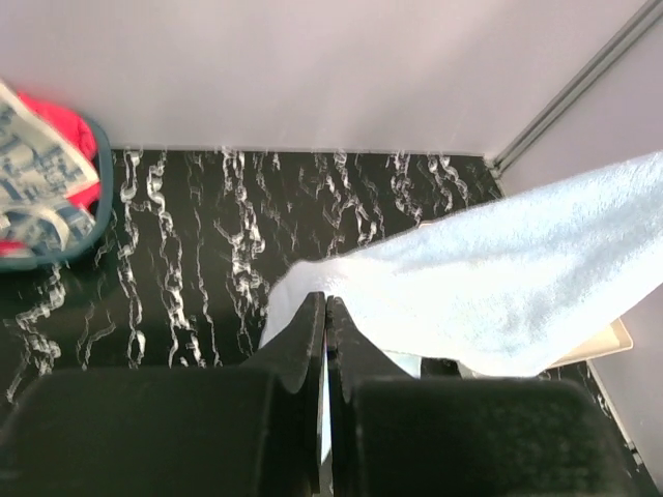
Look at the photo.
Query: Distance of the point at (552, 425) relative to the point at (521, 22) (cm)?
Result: ~77.2cm
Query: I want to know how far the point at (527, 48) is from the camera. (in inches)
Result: Close to 27.3in.
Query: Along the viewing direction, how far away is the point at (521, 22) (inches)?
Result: I'd say 25.2in.
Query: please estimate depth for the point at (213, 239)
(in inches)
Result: It's about 25.4in away.
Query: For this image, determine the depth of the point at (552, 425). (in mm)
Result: It's about 32mm away.
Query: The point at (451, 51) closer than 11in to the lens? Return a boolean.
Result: False
